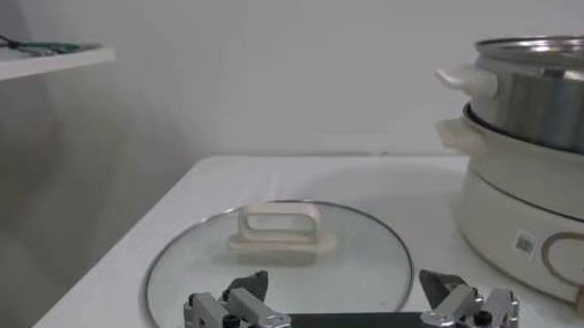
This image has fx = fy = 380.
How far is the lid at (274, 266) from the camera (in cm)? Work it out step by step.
Real size ≈ 28.6 cm
Endpoints: (143, 290), (403, 243)
Size in the image = √((403 − 143)² + (290 − 243)²) = 264 px
Depth = focal length × real size / size in the image = 380 × 28.6 / 264 = 41.2 cm
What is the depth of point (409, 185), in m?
0.604
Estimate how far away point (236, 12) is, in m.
0.644
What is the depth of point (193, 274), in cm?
40.5
